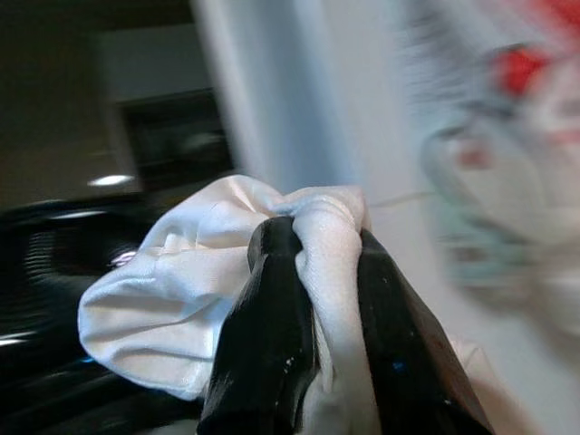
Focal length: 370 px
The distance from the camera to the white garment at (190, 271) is 0.105 m.
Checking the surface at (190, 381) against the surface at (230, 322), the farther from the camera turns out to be the surface at (190, 381).
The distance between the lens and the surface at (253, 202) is 0.117 m.
